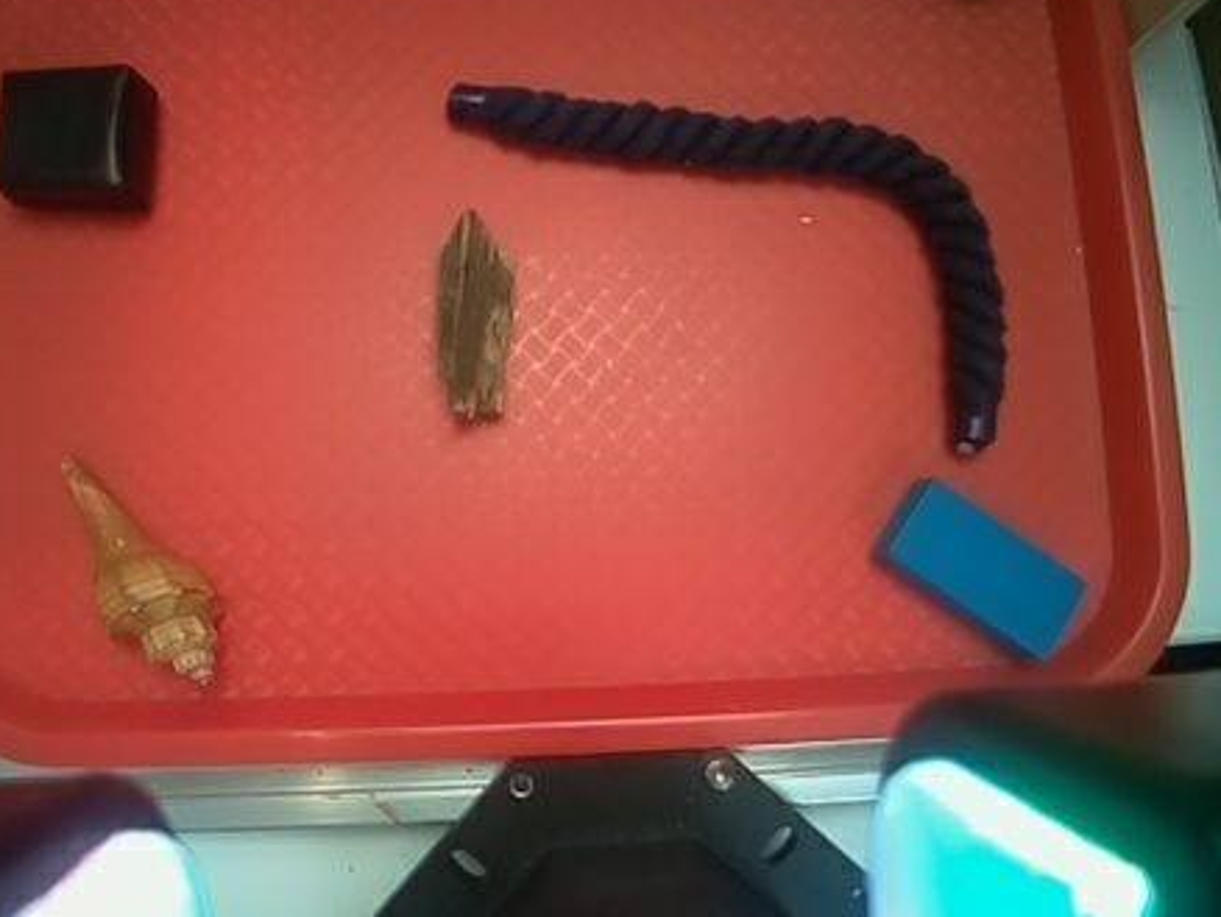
what length is the wood chip
Tell me briefly. close to 6.4 cm
What's the range from the camera to the wood chip? Tell me briefly. It's about 28.2 cm away.
In the real world, how wide is the wood chip? Tell me briefly. About 2.4 cm across.
